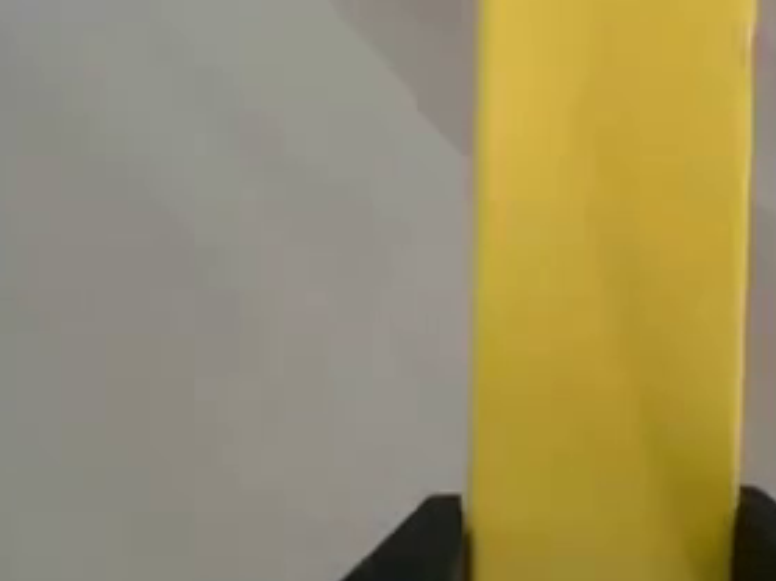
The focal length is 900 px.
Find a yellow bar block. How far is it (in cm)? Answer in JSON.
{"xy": [610, 307], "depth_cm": 9.3}
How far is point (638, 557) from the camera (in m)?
0.09
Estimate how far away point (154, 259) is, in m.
0.23
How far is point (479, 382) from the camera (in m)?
0.09
